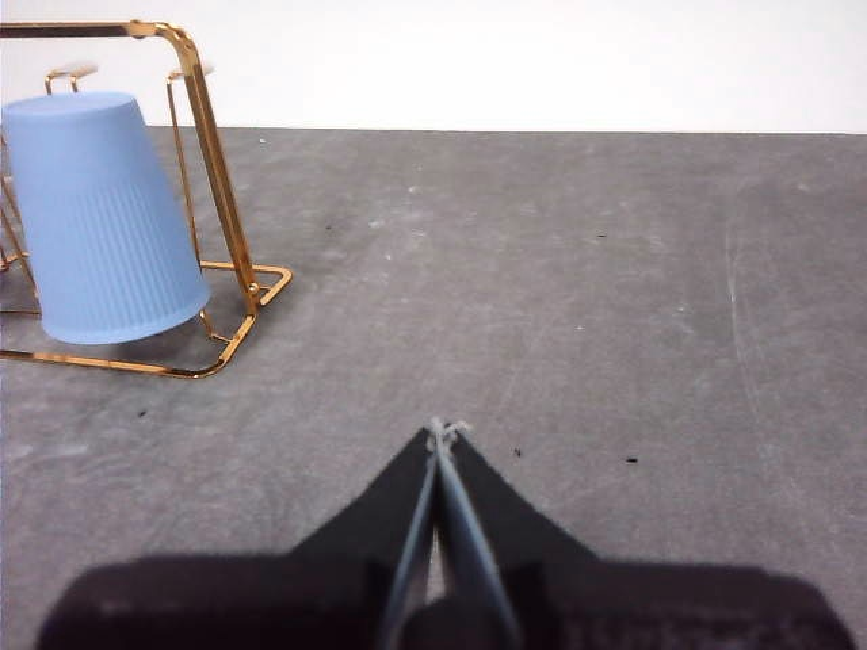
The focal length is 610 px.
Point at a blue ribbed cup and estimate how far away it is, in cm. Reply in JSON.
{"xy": [113, 257], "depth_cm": 29.0}
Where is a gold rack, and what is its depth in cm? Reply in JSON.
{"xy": [258, 294], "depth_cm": 40.5}
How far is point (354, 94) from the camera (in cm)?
73.1
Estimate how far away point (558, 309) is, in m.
0.40
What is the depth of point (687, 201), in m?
0.54
